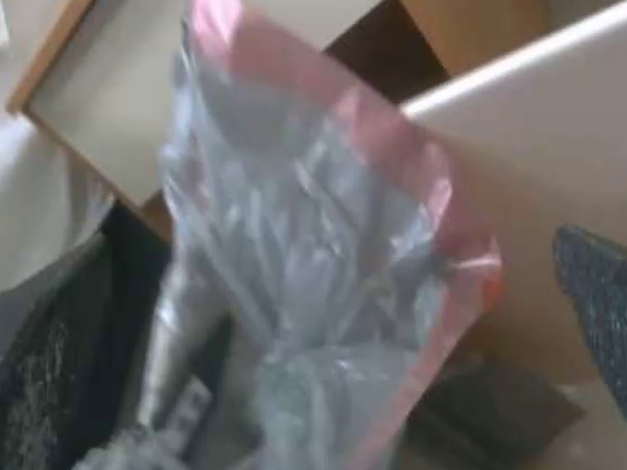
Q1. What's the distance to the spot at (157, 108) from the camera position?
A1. Estimated at 520 mm.

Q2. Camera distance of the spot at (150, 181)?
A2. 592 mm.

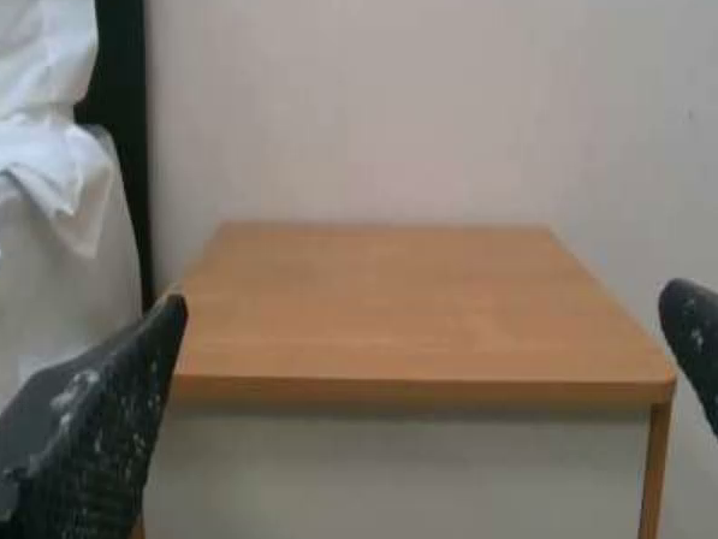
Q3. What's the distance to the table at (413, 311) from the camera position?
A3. Estimated at 492 mm.

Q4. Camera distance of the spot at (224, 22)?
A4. 674 mm.

